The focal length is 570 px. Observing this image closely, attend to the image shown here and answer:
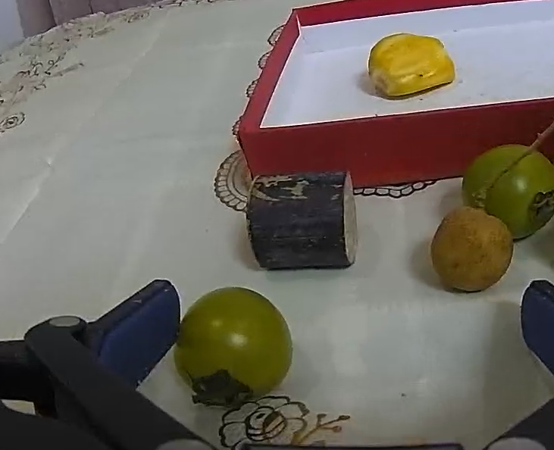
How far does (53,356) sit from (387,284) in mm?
127

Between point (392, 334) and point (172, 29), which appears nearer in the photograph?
point (392, 334)

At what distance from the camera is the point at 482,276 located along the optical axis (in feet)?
0.551

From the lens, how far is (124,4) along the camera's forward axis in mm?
856

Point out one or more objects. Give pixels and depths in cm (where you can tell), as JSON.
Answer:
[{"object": "red tray", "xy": [433, 144], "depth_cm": 21.8}, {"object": "tabletop", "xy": [54, 194], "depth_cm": 30.2}, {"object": "stem", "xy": [549, 129]}, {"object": "green round fruit", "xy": [233, 347], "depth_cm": 15.0}, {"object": "brown longan", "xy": [471, 251], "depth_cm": 16.6}]

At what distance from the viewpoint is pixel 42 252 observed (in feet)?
0.838

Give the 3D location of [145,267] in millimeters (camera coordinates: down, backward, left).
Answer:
(18, -231, 55)

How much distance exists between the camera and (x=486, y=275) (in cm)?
16.7

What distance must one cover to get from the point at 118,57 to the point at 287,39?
22.5cm

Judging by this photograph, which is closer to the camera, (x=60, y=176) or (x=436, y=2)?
(x=60, y=176)

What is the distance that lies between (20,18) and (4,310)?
88.3 centimetres

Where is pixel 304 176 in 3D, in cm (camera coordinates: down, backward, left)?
(-1.7, -20.0, -1.0)

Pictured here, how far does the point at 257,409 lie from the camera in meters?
0.158

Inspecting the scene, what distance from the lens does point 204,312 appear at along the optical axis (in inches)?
6.15

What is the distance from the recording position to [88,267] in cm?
23.9

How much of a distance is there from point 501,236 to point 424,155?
66 millimetres

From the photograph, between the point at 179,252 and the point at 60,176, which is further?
the point at 60,176

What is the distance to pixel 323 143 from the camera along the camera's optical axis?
0.227 meters
